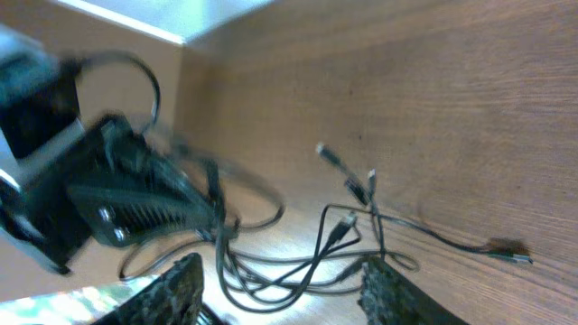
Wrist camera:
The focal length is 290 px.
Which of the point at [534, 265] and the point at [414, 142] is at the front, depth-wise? The point at [534, 265].
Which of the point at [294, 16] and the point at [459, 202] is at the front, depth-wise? The point at [459, 202].
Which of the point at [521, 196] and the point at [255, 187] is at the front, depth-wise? The point at [521, 196].
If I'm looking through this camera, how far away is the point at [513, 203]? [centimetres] About 29.5 cm.
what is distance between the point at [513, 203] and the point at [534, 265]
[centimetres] About 6.0 cm.
